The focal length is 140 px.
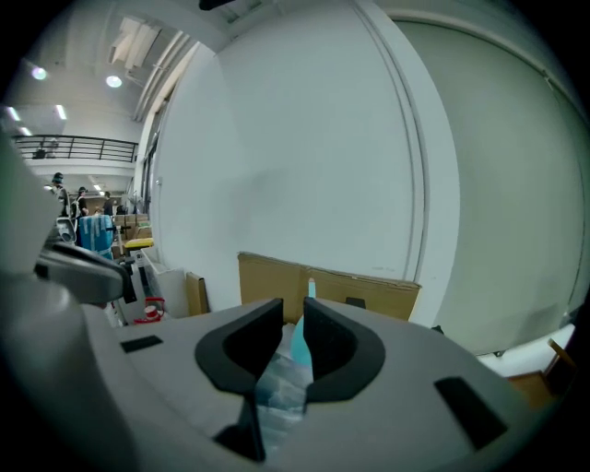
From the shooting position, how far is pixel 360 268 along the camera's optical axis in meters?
0.356

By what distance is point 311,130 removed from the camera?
0.379 meters

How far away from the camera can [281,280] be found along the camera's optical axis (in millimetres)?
445

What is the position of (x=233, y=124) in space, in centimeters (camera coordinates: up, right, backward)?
(50.4, -28.7, -52.1)

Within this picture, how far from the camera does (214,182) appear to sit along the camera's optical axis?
59.9cm

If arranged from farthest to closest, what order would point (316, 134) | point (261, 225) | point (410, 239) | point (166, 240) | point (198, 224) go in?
point (166, 240) > point (198, 224) > point (261, 225) > point (316, 134) > point (410, 239)

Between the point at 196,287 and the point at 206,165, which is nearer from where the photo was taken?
the point at 206,165

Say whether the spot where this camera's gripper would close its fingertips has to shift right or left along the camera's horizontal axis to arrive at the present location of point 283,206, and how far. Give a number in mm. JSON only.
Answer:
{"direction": "left", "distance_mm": 31}

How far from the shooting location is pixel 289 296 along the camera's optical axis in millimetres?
431

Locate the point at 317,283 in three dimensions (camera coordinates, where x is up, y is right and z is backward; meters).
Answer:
(-0.145, 0.064, -0.384)

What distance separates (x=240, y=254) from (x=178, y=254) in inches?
30.39

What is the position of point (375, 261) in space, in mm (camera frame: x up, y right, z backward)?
(-76, 215, -338)

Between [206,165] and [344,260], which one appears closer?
[344,260]

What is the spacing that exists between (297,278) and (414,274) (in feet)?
1.080

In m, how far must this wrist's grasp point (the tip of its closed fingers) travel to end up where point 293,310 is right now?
0.380

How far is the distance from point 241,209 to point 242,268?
0.782 feet

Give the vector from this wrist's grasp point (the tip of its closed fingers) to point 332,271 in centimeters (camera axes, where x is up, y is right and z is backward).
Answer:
(-5.4, 11.0, -26.5)

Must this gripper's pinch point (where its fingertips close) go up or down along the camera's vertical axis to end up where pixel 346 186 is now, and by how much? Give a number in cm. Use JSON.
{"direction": "up", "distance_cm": 17.9}

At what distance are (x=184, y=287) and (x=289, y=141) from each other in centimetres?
105.0

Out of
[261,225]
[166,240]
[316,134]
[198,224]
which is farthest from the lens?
[166,240]

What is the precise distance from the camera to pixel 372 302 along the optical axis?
31.3cm

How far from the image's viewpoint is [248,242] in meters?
0.525

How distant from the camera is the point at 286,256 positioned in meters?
0.453

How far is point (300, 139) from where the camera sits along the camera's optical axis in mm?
397

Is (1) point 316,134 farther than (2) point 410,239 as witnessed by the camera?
Yes

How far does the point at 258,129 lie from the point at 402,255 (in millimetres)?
646

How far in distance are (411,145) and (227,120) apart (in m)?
0.775
